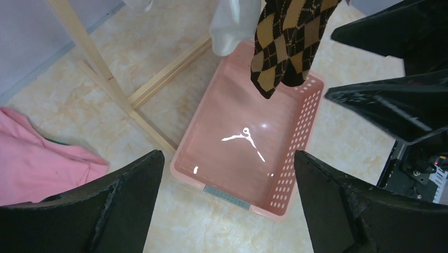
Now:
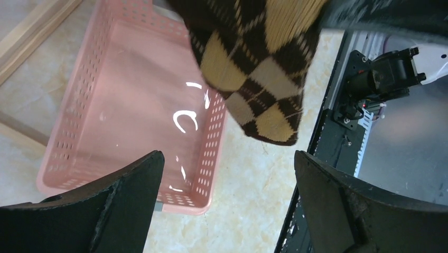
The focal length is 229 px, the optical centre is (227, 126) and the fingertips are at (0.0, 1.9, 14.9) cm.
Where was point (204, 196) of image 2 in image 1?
[281, 208]
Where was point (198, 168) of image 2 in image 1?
[273, 187]
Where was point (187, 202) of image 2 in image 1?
[266, 210]
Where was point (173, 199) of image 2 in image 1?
[255, 204]
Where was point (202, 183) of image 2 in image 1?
[277, 198]
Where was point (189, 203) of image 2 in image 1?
[267, 211]
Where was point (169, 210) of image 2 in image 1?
[256, 210]
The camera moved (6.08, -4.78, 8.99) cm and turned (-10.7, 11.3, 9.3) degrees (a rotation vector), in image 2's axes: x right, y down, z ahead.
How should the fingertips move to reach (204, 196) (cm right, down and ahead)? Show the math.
Same point in image 1: (281, 208)
Lens distortion: small
With the camera's turn undone = (281, 208) rotated by (10.7, -11.3, -9.3) degrees = (242, 155)
Shift in y = 155 - 196 = -41 px
Pixels from centre = 155 - 126 = 29 px
Depth = (focal length · move down - pixels from centre · move ahead) / shift = (229 · (-4.78) - 29 · 8.99) / (-41) = (-1094.62 - 260.71) / (-41) = -1355.33 / (-41) = 33.1 cm
Right of the camera = (x - centre x) · depth / focal length = (204 - 227) · 33.1 / 229 = -3.3 cm
Down from the camera = (y - centre y) · depth / focal length = (196 - 126) · 33.1 / 229 = 10.1 cm
Offset = (right, down, depth) - fingertips = (-3.3, 10.1, 33.1) - (0.0, 1.9, 14.9) = (-3.3, 8.2, 18.2) cm
Would the fingertips close on that exact spot? no
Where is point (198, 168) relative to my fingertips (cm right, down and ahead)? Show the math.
Same point in image 1: (273, 187)
Lens distortion: small
With the camera's turn undone = (273, 187) rotated by (10.7, -11.3, -9.3) degrees = (232, 138)
Shift in x = 232 - 198 = 34 px
Pixels from centre = 232 - 227 = 5 px
Depth = (focal length · move right - pixels from centre · move ahead) / shift = (229 · 6.08 - 5 · 8.99) / 34 = (1392.32 - 44.95) / 34 = 1347.37 / 34 = 39.6 cm
Right of the camera = (x - centre x) · depth / focal length = (198 - 227) · 39.6 / 229 = -5.0 cm
Down from the camera = (y - centre y) · depth / focal length = (168 - 126) · 39.6 / 229 = 7.3 cm
Offset = (right, down, depth) - fingertips = (-5.0, 7.3, 39.6) - (0.0, 1.9, 14.9) = (-5.0, 5.4, 24.7) cm
Would the fingertips close on that exact spot? no
